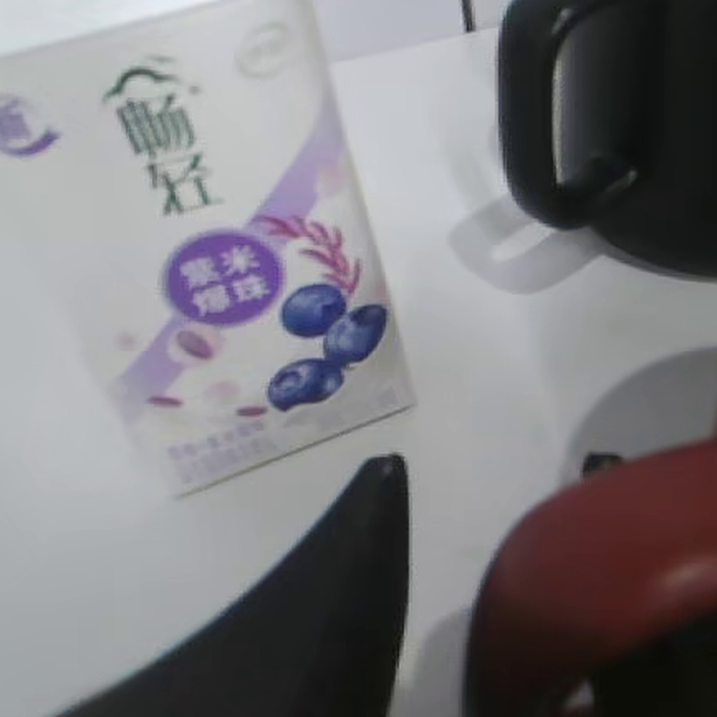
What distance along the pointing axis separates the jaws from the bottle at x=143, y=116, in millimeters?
20 mm.
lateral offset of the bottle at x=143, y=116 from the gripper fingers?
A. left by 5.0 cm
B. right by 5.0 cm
A
